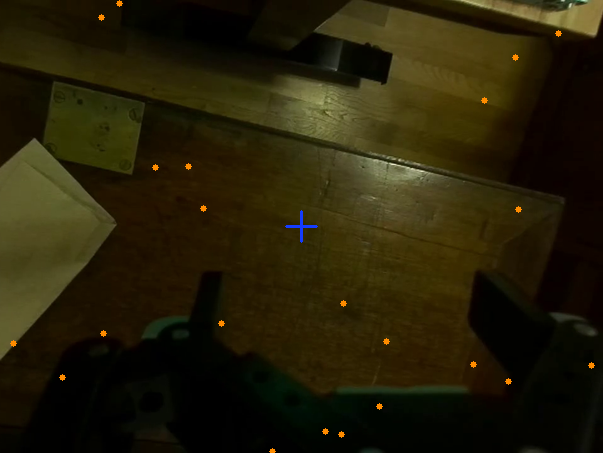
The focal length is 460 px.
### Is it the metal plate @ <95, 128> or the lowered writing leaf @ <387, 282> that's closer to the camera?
The metal plate.

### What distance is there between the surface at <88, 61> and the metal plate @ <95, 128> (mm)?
Approximately 804 mm.

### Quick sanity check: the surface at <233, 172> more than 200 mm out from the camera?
Yes.

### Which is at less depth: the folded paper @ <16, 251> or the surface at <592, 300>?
The folded paper @ <16, 251>.

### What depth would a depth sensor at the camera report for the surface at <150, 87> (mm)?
Approximately 1115 mm.

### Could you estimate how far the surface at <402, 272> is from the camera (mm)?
Approximately 505 mm.

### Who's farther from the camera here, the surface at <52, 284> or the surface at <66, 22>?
The surface at <66, 22>.

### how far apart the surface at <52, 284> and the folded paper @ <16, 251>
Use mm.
Approximately 43 mm.

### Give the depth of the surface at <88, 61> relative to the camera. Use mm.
Approximately 1073 mm.

